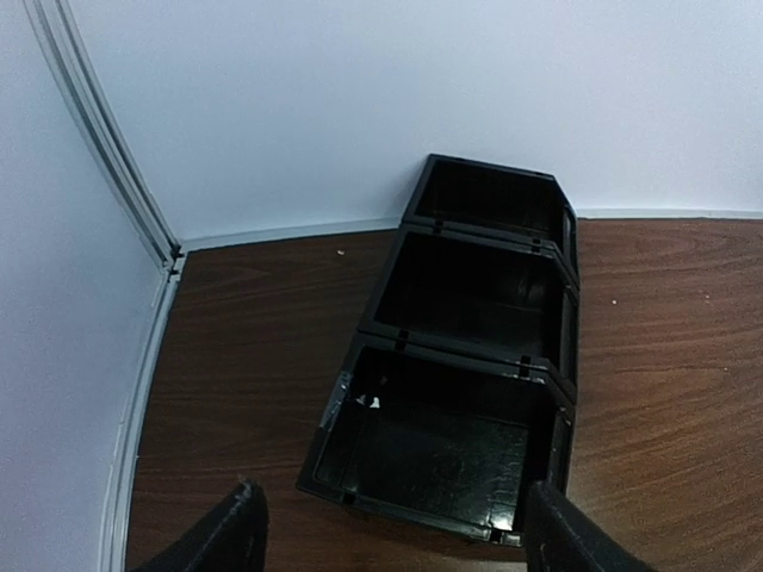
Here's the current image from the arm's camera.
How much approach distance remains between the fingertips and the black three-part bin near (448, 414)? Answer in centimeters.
About 19.6 cm

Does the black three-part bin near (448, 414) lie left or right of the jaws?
Right

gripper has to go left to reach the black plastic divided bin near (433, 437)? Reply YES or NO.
NO

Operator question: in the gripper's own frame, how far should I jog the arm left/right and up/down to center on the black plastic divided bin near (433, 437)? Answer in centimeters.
Right: 3.2 cm, down: 14.9 cm

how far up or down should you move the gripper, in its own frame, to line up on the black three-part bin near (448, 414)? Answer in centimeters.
Down: 13.7 cm

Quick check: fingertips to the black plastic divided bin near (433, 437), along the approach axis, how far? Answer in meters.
About 0.178 m

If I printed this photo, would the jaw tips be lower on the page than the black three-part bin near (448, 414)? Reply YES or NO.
YES

